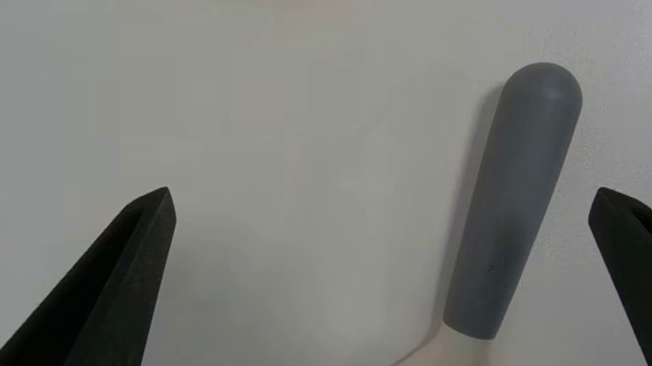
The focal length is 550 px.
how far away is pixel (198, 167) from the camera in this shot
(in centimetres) 20.5 cm
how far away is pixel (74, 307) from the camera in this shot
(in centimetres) 8.7 cm
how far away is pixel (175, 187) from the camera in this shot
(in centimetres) 20.7 cm
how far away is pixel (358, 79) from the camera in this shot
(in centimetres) 19.2 cm
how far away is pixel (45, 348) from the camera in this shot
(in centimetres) 8.1 cm
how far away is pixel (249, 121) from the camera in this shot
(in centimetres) 20.0 cm
